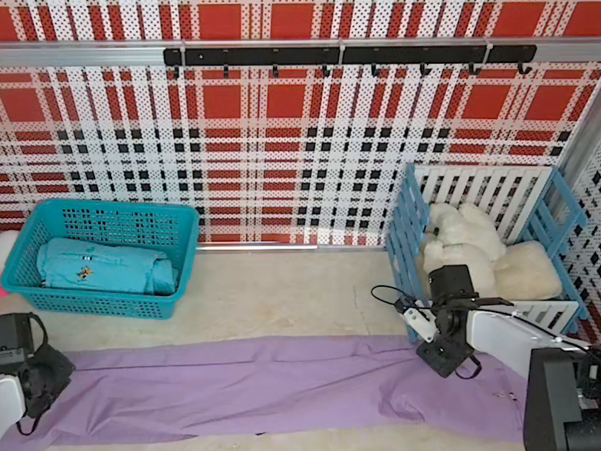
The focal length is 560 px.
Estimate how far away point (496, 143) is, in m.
1.08
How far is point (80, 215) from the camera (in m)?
1.21
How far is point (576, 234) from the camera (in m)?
1.10
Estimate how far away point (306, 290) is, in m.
1.17
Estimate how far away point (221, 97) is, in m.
1.01
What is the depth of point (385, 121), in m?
1.05
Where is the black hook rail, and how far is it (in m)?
(477, 55), 0.906 m
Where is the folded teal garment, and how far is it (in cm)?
(70, 261), 109.8 cm
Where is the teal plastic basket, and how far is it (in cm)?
(70, 258), 110.0 cm
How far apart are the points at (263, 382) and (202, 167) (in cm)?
45.4
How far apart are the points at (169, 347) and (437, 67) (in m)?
0.69
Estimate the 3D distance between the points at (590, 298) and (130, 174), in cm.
92.8
